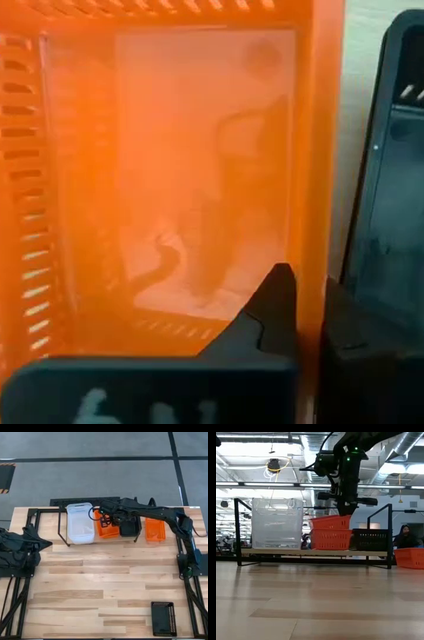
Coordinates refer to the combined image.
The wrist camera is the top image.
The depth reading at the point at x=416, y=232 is 213 mm.
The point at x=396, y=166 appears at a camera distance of 213 mm.
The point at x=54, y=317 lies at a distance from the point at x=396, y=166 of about 205 mm.
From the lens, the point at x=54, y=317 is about 204 mm away.
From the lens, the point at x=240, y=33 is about 162 mm away.
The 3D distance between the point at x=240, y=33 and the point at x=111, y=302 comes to 147 mm.
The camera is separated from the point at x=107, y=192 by 196 mm.
